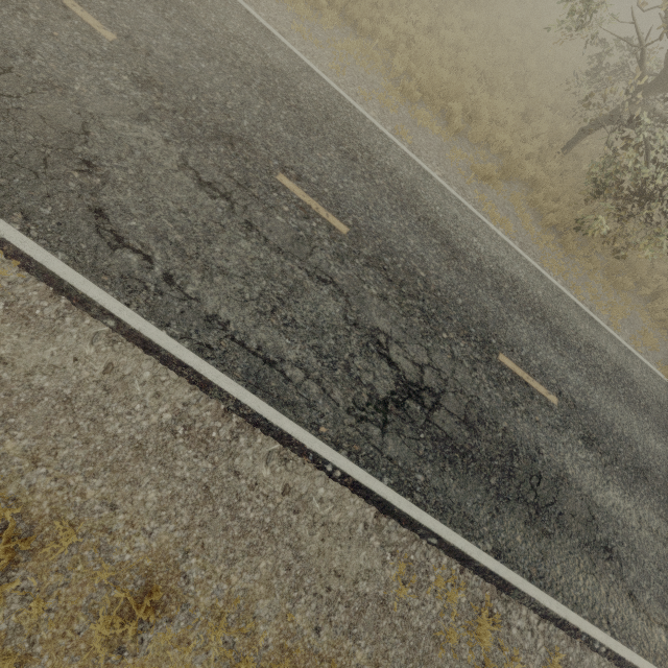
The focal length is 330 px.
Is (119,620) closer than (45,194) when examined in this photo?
Yes

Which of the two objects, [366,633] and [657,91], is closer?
[366,633]

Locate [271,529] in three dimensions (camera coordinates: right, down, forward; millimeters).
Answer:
(-835, 2630, 4488)

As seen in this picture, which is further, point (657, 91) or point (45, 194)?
point (657, 91)

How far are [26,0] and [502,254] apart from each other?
10.2 m

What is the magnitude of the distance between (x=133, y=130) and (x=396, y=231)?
4.94 m

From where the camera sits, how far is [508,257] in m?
8.59

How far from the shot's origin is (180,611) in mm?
3832

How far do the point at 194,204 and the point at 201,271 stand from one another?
119cm

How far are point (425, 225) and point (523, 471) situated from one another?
5.39 metres

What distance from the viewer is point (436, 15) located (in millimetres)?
12469

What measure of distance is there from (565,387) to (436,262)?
13.6 ft

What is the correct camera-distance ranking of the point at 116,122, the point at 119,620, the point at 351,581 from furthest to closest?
the point at 116,122, the point at 351,581, the point at 119,620

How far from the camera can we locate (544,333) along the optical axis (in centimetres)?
800

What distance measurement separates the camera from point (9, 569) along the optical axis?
3.41m

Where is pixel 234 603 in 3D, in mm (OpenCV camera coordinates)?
(-1194, 3231, 4000)

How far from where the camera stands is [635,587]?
6.54 metres

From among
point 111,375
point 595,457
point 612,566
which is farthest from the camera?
point 595,457

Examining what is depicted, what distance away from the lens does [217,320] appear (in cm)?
492

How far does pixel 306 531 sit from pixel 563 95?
19.5 meters

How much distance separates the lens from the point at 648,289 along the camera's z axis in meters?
11.2

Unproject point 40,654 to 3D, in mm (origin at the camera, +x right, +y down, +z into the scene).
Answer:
(-2907, 3176, 3305)

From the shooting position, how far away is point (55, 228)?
4.46 m
